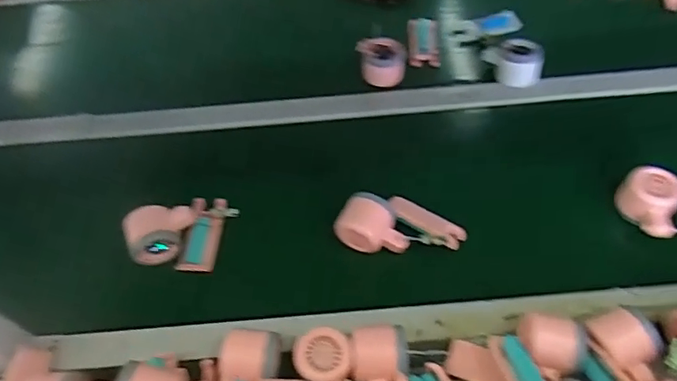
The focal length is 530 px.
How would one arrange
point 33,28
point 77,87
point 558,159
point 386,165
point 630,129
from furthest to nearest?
point 77,87 > point 33,28 > point 386,165 > point 558,159 > point 630,129

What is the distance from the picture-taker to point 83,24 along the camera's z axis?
3.733ft

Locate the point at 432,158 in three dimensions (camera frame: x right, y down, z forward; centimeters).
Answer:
(15.7, -5.4, 88.6)

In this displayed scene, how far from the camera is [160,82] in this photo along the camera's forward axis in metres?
1.324

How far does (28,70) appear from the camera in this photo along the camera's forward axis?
114.6 cm

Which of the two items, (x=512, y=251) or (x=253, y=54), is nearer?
(x=512, y=251)

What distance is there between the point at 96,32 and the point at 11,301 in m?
0.603

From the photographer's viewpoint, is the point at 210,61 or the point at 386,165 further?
the point at 210,61

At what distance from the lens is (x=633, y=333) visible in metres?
0.525

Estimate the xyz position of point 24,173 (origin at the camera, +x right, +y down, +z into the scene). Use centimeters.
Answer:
(-64.9, -3.5, 109.3)

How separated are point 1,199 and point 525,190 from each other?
1.001 meters

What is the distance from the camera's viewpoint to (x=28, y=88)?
3.838ft

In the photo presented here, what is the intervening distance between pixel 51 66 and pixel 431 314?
1017 millimetres

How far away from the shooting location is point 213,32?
50.52 inches

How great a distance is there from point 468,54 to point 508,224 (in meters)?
0.280

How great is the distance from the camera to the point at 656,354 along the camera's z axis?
0.518 meters

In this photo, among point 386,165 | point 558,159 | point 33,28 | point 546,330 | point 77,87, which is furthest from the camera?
point 77,87

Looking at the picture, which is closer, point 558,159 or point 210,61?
point 558,159

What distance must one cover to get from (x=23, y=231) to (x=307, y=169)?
630 millimetres

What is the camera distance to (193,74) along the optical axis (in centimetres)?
132.0

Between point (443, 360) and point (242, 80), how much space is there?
98.5cm

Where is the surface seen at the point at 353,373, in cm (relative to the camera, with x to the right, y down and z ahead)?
(1.5, 18.3, 52.9)

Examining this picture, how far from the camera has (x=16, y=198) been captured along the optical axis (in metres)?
1.095
